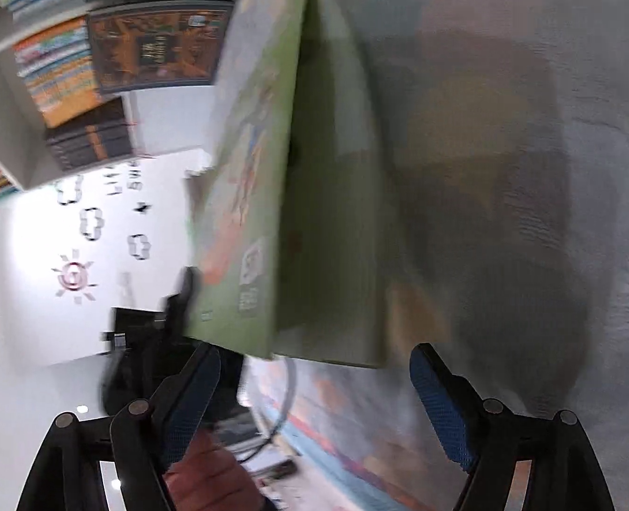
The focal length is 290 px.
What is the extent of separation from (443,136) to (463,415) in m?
0.090

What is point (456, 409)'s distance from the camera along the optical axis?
0.220ft

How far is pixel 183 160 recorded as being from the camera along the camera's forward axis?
1.810 metres

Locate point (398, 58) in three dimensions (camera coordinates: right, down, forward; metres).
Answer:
(0.034, -0.081, 0.095)

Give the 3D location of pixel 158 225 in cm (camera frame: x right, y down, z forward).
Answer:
(-100.4, -20.6, 167.1)

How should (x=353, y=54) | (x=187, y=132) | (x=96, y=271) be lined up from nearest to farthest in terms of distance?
(x=353, y=54) → (x=187, y=132) → (x=96, y=271)

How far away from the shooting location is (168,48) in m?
0.341

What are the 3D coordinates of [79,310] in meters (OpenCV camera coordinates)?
(-1.473, 0.321, 1.357)

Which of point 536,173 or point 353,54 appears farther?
point 353,54

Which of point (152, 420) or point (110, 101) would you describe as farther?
point (110, 101)

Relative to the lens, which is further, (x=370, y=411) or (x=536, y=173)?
(x=370, y=411)

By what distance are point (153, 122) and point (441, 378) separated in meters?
0.720

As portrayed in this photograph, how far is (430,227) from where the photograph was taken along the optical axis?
0.347 feet

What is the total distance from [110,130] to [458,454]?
78.7 centimetres

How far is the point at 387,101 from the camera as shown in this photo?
109 mm

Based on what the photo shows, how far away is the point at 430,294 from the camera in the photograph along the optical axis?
113mm

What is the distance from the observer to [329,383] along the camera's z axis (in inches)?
9.02

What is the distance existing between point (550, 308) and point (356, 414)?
6.72 inches

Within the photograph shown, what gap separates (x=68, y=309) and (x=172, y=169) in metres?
1.177

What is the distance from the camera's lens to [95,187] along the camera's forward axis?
153.2 cm

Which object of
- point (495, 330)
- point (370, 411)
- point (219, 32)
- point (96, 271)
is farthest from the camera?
point (96, 271)

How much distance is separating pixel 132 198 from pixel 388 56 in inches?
78.61

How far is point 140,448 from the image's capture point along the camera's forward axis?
49mm
